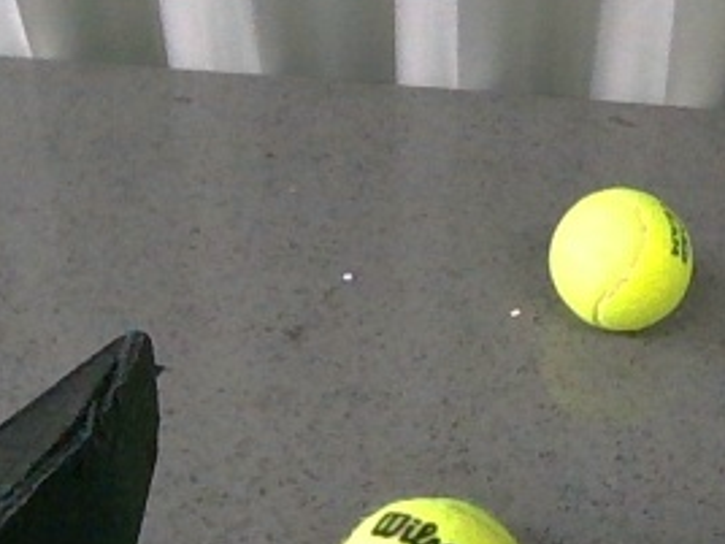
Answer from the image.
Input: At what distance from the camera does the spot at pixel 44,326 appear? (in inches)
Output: 20.9
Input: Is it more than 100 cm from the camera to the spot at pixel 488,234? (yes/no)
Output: no
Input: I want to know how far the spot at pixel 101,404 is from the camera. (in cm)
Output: 9.2
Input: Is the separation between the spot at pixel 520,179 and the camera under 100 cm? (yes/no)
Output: yes
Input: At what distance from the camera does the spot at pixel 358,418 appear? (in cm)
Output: 47.7
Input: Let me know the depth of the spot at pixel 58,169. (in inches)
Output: 25.3
